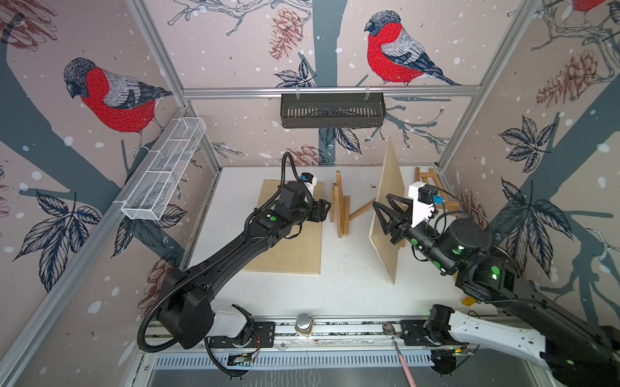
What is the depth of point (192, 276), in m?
0.43
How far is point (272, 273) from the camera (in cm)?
87.6
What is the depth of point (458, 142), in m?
1.12
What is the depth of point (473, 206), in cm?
101.2
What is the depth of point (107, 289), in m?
0.64
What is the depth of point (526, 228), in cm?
73.6
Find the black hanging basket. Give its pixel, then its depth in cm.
(355, 110), 95.4 cm
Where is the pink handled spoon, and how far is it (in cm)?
(387, 327), 77.3 cm
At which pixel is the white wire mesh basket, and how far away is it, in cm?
(148, 199), 71.1 cm
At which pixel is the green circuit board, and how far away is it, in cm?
(246, 359), 71.1 cm
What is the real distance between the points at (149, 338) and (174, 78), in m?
0.90
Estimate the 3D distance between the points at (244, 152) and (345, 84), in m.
0.61
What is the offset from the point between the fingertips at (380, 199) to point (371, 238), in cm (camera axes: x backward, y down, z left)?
-5.0, 10.5, 1.1
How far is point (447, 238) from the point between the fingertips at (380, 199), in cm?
18.3
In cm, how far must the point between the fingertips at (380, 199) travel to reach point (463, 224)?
19.4
